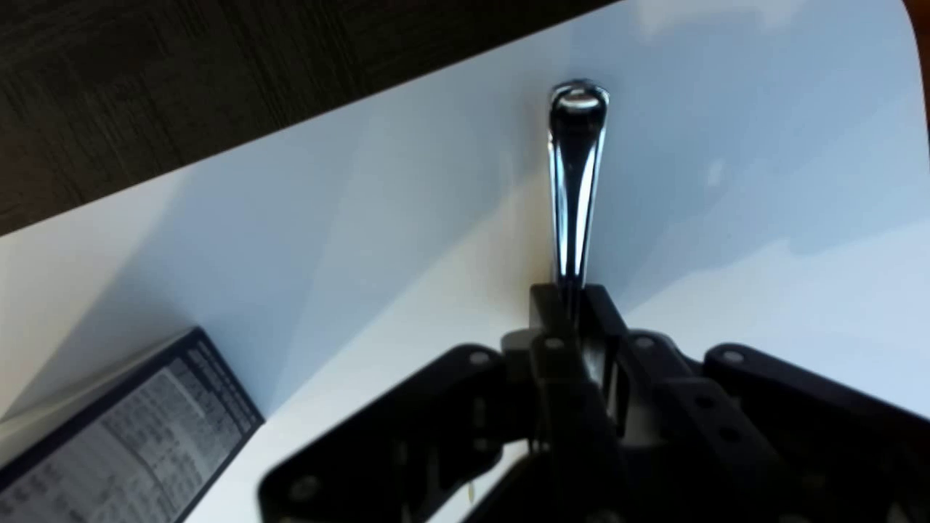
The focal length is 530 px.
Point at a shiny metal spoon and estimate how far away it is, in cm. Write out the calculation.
Position in the image: (574, 174)
Endpoints: (556, 283), (582, 80)
Size in the image = √((582 - 556)² + (283 - 80)²) = 205 px
Real size ≈ 6.1 cm
Distance = focal length · real size / size in the image = 530 · 6.1 / 205 = 15.8 cm
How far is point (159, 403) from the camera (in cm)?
15.8
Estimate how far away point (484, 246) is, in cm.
17.5
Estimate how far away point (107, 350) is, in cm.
19.6
